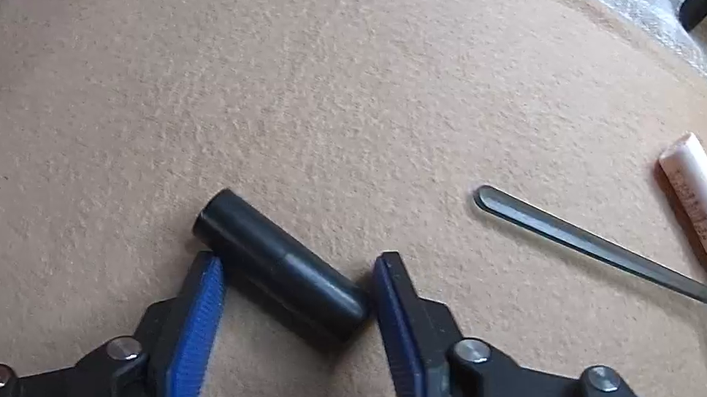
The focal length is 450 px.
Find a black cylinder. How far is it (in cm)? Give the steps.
Pixel: (280, 266)
Opposite edges: (199, 212), (359, 332)
Span in the image = √((359 - 199)² + (332 - 212)²) = 200 px
True span ≈ 5.4 cm
Depth = focal length × true span / span in the image = 450 × 5.4 / 200 = 12.2 cm
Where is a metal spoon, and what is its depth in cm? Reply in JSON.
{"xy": [624, 262], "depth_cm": 12.5}
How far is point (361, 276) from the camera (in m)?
0.126
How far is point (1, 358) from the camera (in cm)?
11.1
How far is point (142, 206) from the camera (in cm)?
13.1
